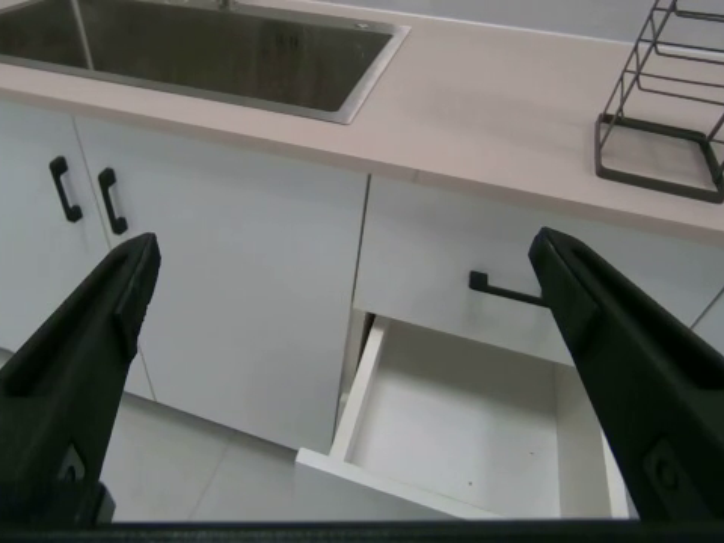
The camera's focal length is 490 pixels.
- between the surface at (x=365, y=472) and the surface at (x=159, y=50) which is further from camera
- The surface at (x=159, y=50) is farther.
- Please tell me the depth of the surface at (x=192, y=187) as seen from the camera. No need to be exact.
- Roughly 61 centimeters from the viewpoint.
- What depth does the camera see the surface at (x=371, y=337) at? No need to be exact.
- Around 70 centimeters.
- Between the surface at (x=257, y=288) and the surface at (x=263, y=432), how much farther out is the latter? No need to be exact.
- Around 23 centimeters deeper.
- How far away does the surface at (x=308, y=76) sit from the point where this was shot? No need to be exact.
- Its depth is about 92 centimeters.
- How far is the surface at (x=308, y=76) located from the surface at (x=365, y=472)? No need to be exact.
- They're about 71 centimeters apart.
